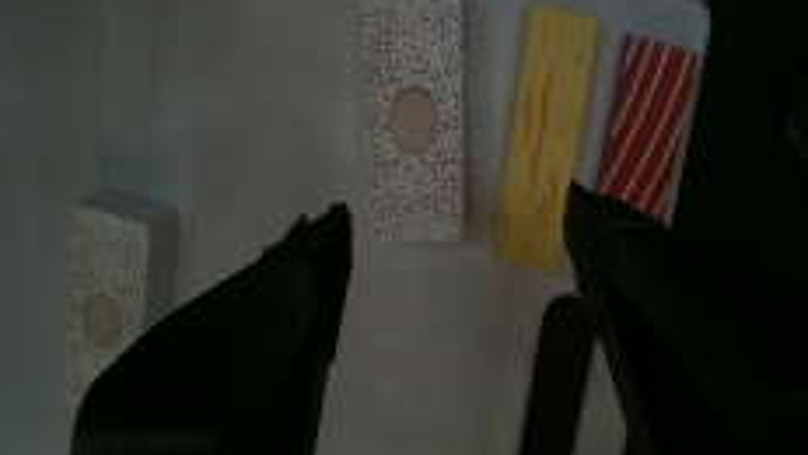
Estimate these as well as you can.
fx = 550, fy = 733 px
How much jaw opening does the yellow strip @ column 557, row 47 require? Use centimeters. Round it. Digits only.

2

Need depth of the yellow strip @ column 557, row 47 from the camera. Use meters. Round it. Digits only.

0.20

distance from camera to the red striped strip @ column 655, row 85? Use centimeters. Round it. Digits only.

20

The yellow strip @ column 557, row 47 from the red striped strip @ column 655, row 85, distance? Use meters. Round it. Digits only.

0.04

